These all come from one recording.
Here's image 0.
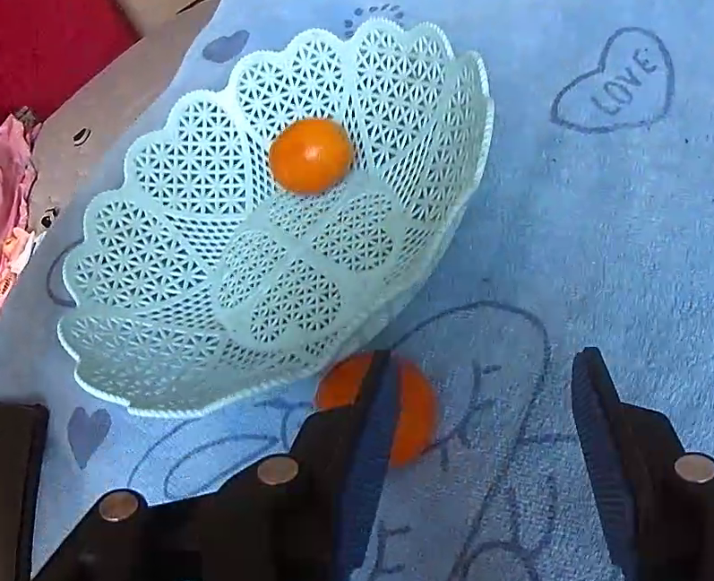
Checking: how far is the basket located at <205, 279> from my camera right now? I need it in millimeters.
281 millimetres

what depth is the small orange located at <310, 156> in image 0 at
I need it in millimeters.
259 millimetres

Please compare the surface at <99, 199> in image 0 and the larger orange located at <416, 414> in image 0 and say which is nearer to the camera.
the larger orange located at <416, 414> in image 0

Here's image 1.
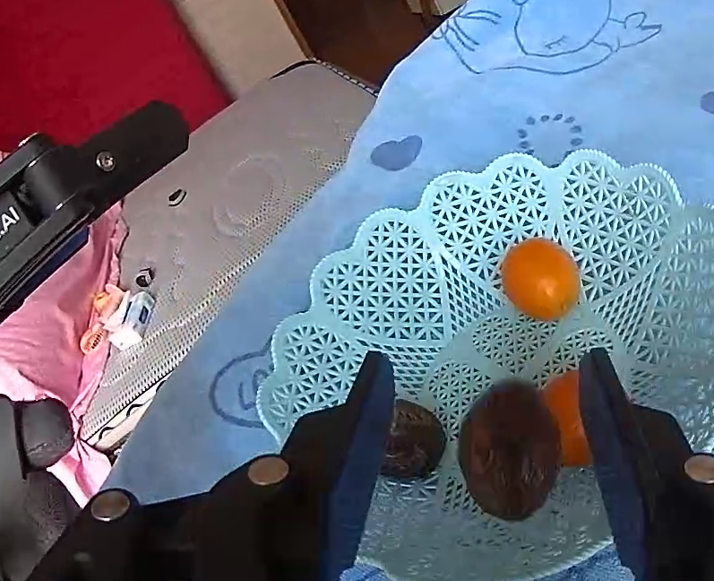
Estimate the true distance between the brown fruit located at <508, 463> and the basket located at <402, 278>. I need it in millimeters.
141 millimetres

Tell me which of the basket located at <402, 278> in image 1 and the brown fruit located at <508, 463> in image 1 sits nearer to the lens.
the brown fruit

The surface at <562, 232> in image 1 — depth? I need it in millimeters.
269 millimetres

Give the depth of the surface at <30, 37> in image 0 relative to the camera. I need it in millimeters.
2572 millimetres

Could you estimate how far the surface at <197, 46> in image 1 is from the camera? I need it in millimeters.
3284 millimetres

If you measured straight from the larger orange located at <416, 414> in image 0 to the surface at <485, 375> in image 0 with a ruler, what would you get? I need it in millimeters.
31 millimetres

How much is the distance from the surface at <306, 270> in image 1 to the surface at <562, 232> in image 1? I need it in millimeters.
152 millimetres

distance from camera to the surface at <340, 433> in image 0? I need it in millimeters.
93 millimetres

